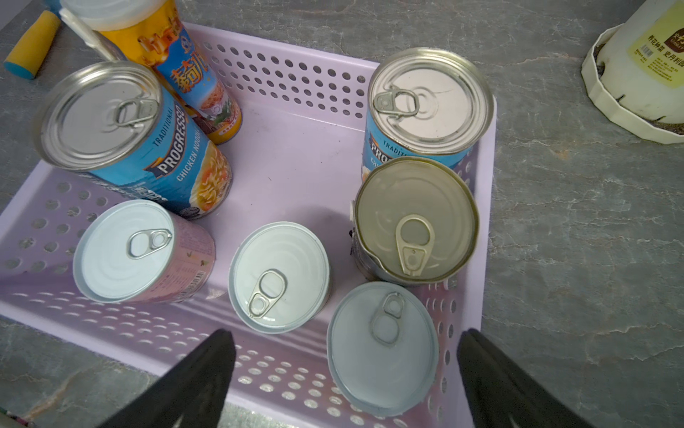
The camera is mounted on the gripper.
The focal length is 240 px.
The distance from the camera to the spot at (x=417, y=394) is 5.9 in.
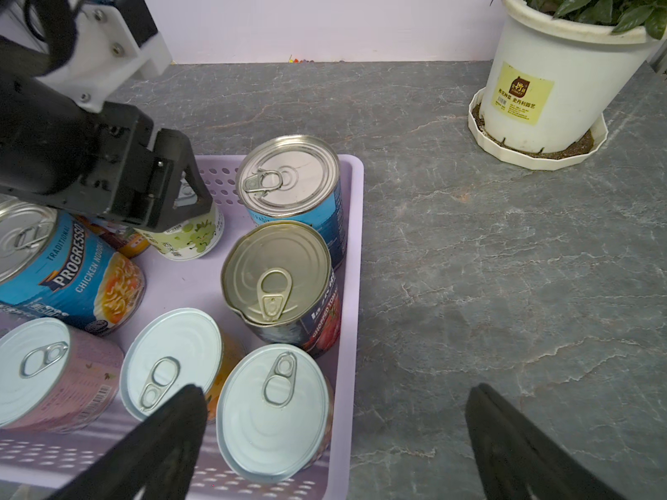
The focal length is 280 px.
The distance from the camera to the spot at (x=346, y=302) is 7.8 in.
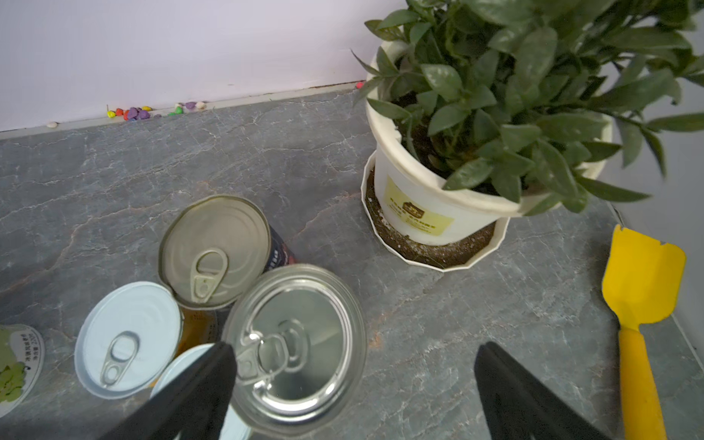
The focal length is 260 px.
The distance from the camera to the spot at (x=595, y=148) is 5.2 in.
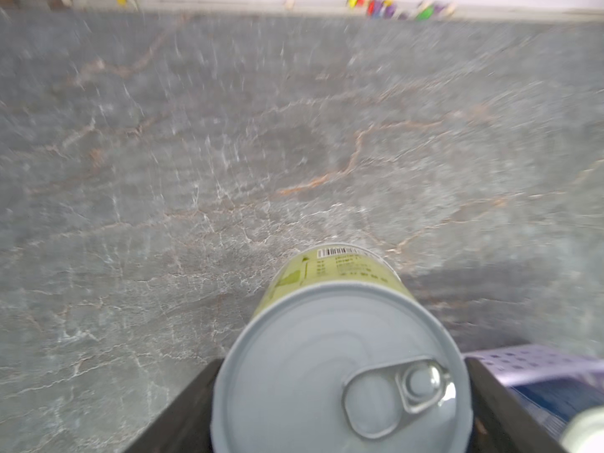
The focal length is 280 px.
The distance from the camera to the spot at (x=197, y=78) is 12.3 in.
